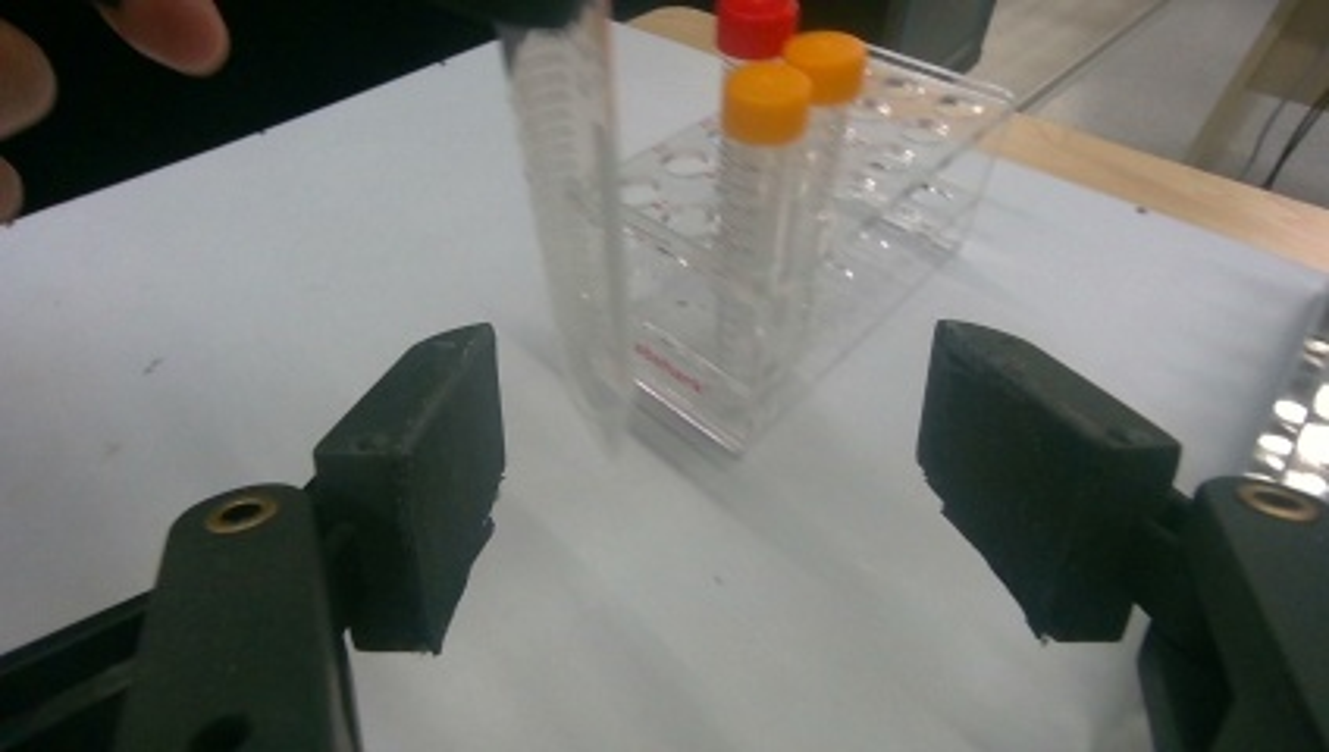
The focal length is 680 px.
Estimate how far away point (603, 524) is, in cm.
21.7
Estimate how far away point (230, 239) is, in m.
0.32
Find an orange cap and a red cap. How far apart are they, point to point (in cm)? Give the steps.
Orange cap: at (769, 89), depth ≈ 15.5 cm
Red cap: at (760, 32), depth ≈ 17.2 cm
Offset in the image plane ≈ 2.2 cm
Depth offset = 17.2 − 15.5 = 1.7 cm
Straight-line distance = √(offset in the image plane² + depth offset²) = √(2.2² + 1.7²) = 2.8 cm
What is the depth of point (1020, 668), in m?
0.18
